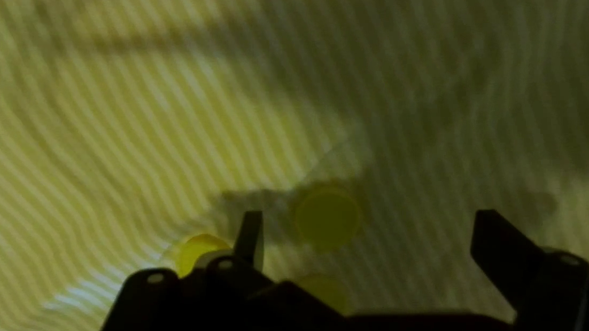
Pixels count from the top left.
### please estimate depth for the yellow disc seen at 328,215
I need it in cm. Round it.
19 centimeters

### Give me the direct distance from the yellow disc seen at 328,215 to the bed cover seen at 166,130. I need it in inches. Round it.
3 inches

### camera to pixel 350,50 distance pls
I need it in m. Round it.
0.16 meters

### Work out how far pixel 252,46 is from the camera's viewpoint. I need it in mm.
166 millimeters

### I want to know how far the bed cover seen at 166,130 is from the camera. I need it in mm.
179 millimeters

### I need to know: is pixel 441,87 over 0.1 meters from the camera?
yes

